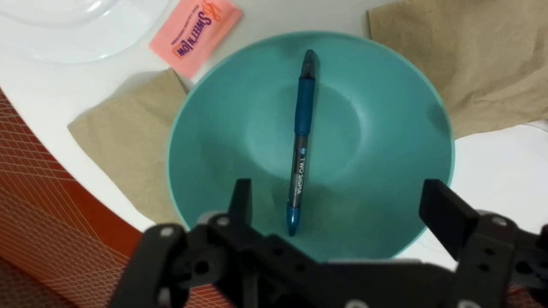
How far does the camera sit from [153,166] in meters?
0.248

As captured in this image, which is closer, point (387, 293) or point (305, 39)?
point (387, 293)

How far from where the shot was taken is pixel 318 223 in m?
0.258

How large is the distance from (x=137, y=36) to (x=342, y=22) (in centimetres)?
13.7

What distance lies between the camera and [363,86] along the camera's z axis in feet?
0.704

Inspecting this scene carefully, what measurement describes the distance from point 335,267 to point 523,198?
266 mm

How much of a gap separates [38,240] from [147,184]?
0.534m

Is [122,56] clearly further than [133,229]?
No

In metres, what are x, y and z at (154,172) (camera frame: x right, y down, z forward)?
(-0.097, 0.014, 0.250)

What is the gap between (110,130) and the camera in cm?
23.6

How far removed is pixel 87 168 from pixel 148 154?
54mm

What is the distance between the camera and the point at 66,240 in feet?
2.030

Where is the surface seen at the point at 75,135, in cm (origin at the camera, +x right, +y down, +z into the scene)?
(-15.2, -1.6, 23.8)

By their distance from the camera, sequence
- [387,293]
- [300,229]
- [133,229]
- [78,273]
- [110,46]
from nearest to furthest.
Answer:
[387,293] → [110,46] → [300,229] → [133,229] → [78,273]

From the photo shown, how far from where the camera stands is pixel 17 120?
1.694ft

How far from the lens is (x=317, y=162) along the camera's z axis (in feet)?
0.824

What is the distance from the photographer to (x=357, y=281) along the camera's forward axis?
8.7cm
